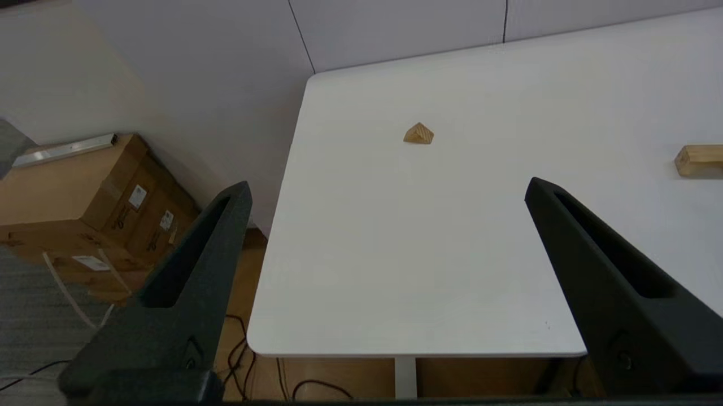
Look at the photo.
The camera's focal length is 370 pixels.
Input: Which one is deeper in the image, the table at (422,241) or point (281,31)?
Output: point (281,31)
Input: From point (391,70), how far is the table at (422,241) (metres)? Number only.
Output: 0.415
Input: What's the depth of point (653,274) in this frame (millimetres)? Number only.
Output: 81
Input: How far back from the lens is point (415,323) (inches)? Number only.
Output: 17.1
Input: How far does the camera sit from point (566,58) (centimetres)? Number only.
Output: 65.9
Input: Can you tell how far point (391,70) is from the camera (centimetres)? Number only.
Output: 75.1
